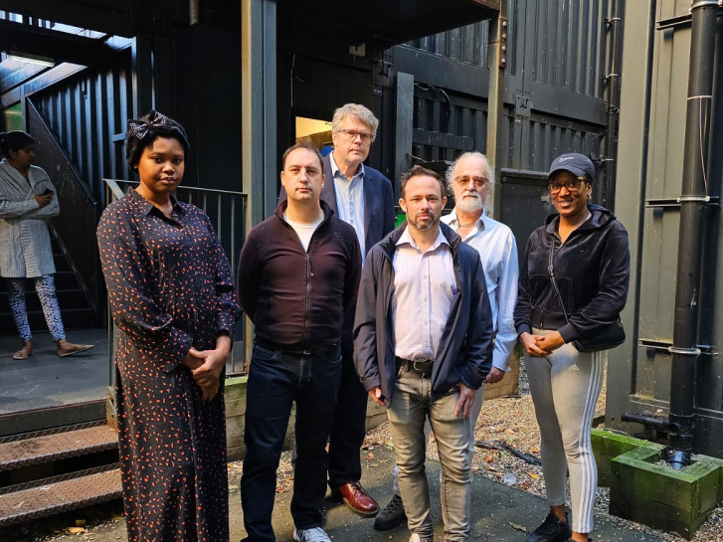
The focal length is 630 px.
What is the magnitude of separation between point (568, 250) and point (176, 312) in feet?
5.52

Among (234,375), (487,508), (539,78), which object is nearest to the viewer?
(487,508)

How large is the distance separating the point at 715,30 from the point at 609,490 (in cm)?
272

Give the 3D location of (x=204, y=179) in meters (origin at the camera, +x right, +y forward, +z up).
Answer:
(-1.49, 5.98, 0.86)

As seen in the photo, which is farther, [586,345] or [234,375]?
[234,375]

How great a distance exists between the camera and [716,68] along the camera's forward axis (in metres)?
3.58

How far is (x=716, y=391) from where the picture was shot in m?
3.59

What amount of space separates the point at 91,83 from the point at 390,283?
5.74m

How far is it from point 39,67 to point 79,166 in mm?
1871

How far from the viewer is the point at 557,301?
2.79 metres

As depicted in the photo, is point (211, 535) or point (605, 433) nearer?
point (211, 535)

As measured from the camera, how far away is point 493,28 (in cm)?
576

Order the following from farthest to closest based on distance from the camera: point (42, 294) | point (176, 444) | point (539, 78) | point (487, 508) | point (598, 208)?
point (539, 78)
point (42, 294)
point (487, 508)
point (598, 208)
point (176, 444)

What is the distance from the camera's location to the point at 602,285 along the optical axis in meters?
2.69

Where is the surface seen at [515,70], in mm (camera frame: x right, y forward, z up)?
(2117, 8773, 2749)

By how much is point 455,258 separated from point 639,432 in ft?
7.05

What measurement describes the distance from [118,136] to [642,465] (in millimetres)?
5748

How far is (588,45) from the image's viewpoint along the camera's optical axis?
9.94m

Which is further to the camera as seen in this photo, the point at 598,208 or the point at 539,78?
the point at 539,78

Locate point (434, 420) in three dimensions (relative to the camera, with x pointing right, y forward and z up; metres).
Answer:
(0.32, 2.71, -0.65)

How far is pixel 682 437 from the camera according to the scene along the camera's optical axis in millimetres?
3504

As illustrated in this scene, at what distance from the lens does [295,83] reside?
22.2 ft

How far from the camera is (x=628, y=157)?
4.08 m
